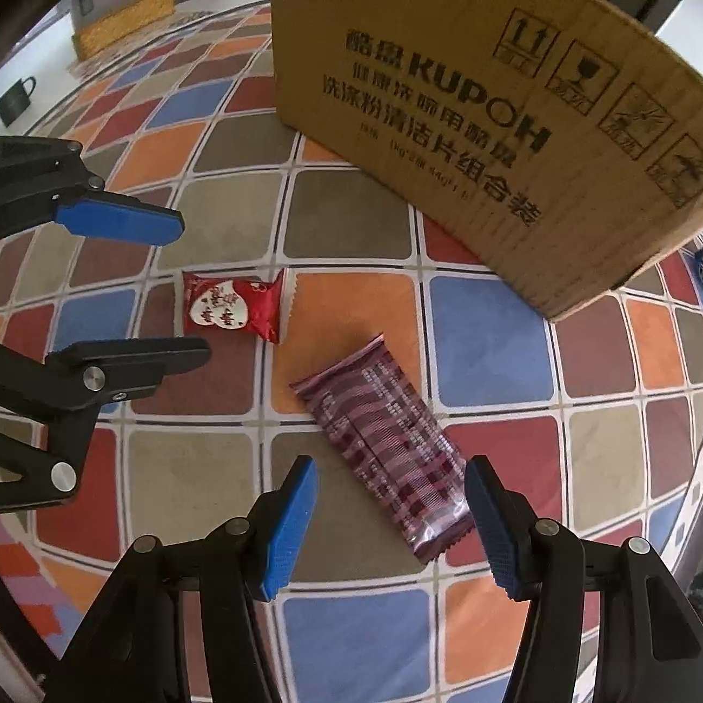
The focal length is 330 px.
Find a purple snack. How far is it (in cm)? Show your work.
Position in the image: (386, 438)
Endpoints: (355, 476), (437, 421)
Size in pixels = sqrt((437 - 355)^2 + (476 - 421)^2) = 99 px
Real size ≈ 4.2 cm
Depth = focal length * real size / size in pixels = 330 * 4.2 / 99 = 14.0 cm
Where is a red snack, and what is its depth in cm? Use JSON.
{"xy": [230, 309], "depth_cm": 12.7}
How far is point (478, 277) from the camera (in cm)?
17.4
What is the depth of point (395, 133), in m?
0.13
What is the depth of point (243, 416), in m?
0.14
